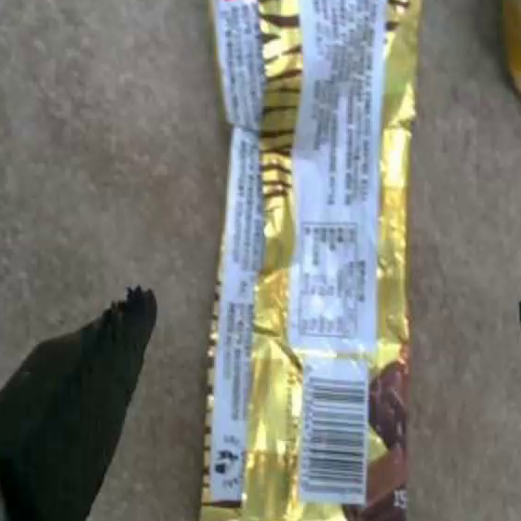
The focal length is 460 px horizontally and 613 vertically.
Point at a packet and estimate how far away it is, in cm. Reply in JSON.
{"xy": [323, 508], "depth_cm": 16.6}
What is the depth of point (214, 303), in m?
0.168
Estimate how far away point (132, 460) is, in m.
0.173
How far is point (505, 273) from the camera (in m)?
0.197
